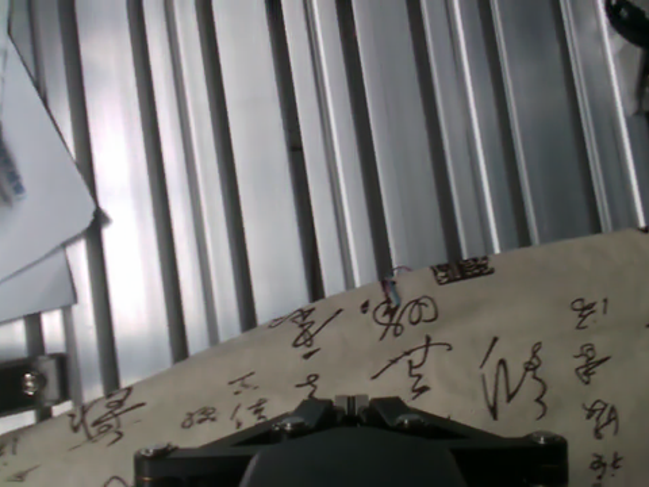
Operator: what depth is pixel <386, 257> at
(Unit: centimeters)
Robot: 33.7 centimeters
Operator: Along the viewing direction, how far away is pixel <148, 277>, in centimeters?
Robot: 34.8 centimeters
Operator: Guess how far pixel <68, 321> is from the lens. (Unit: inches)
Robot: 13.8 inches
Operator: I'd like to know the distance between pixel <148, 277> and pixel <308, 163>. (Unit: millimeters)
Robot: 110 millimeters
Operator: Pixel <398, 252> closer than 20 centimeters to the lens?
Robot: no
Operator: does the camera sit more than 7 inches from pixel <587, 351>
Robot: yes
